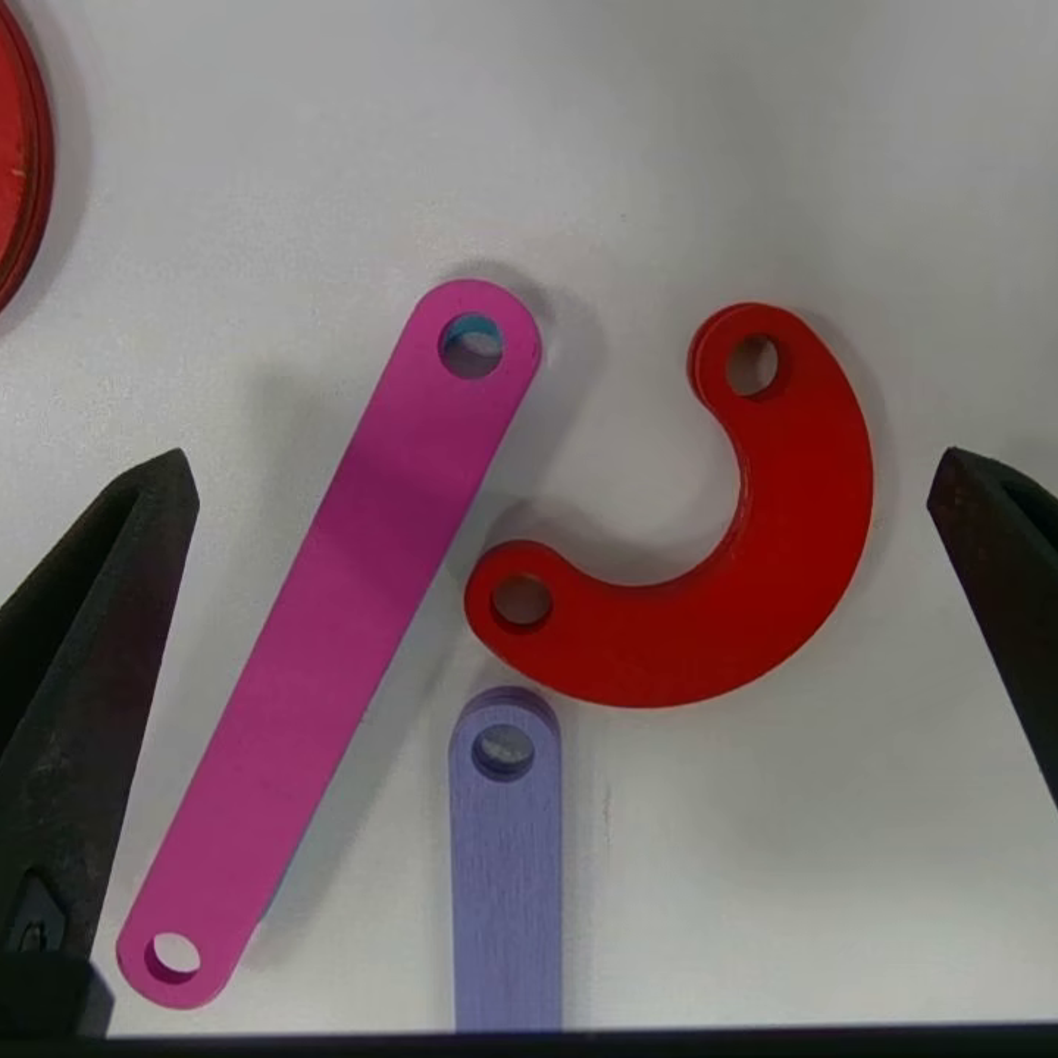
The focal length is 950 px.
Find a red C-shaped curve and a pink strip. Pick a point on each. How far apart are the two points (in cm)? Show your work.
Red C-shaped curve: pixel (661, 644), depth ≈ 14.8 cm
Pink strip: pixel (432, 423), depth ≈ 14.1 cm
Difference across the image ≈ 4.9 cm
Depth difference = 14.8 - 14.1 = 0.7 cm
Straight-line distance = √(difference across the image² + depth difference²) = √(4.9² + 0.7²) = 4.9 cm
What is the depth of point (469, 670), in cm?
15.9
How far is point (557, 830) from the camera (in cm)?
15.8
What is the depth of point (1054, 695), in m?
0.096
